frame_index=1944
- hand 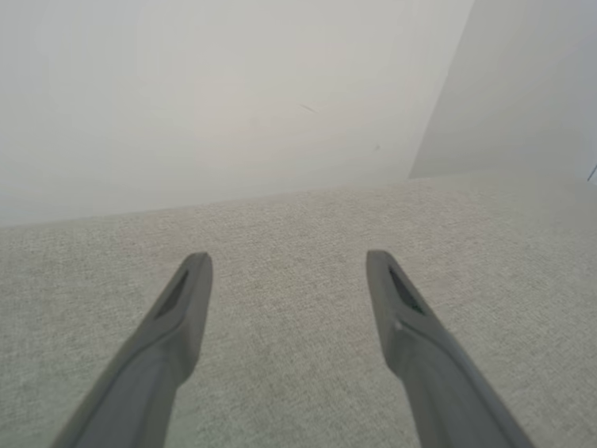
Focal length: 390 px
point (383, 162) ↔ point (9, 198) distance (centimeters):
52.9
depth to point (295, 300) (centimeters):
21.4
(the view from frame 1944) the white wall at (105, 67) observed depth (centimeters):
37.8
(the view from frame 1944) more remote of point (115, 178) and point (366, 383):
point (115, 178)
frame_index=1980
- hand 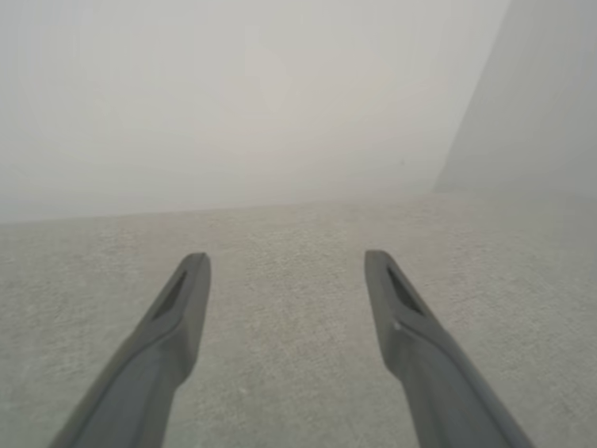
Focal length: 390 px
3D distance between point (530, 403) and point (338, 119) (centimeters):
44.5
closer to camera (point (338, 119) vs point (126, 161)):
point (126, 161)
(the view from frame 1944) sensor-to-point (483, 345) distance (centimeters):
20.8
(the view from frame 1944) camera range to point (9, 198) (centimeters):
39.6
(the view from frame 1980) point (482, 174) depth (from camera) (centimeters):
79.3
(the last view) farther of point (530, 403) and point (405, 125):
point (405, 125)
